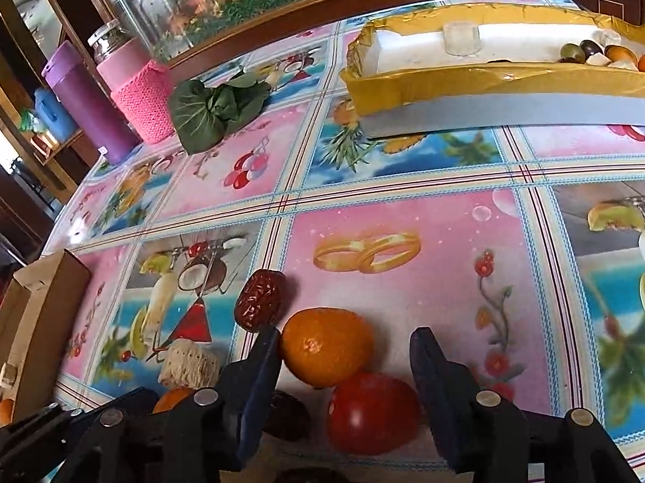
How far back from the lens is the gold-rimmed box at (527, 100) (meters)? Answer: 0.162 meters
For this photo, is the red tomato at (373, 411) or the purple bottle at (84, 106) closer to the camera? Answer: the red tomato
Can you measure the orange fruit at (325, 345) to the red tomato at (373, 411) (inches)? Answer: 1.1 inches
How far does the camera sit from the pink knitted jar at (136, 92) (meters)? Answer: 0.321 meters
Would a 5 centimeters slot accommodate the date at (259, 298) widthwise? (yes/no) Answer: yes
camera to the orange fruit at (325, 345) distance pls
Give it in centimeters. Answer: 10.9 centimeters
